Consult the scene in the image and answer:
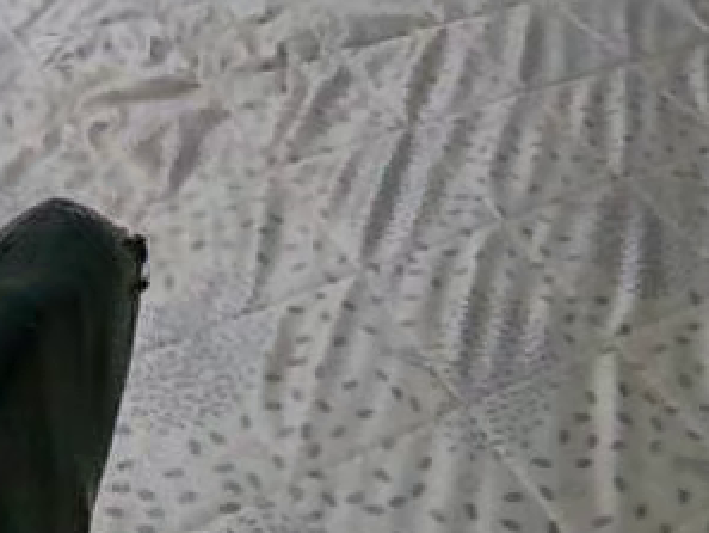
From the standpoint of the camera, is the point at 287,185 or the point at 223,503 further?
the point at 287,185

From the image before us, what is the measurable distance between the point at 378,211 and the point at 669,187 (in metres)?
0.193

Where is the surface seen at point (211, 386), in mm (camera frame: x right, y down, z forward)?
(-70, 58, 487)

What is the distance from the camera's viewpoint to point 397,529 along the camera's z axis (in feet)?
1.452

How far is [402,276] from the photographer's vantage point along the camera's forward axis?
546 mm

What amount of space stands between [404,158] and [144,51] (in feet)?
0.662

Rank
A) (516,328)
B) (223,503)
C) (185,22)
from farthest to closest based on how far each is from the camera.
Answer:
(185,22)
(516,328)
(223,503)

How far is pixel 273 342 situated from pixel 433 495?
0.115 metres

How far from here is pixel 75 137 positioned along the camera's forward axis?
0.604m

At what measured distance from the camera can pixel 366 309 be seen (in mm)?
528

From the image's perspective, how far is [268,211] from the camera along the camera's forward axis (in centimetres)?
57.2

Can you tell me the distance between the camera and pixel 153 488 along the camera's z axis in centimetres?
44.8

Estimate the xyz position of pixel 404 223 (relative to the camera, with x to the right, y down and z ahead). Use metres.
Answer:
(0.030, -0.026, 0.574)

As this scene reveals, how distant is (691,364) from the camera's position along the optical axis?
0.523 metres

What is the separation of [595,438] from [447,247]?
0.141 m

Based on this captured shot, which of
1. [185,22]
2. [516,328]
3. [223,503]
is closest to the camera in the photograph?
[223,503]

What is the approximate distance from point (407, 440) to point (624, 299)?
0.161m

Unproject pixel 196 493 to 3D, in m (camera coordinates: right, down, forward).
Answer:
(-0.070, 0.102, 0.447)

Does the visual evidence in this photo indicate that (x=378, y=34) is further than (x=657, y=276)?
Yes

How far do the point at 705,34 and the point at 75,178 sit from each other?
1.596ft

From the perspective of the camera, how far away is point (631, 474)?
47.2cm

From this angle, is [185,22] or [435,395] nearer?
[435,395]

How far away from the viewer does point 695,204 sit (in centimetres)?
61.1
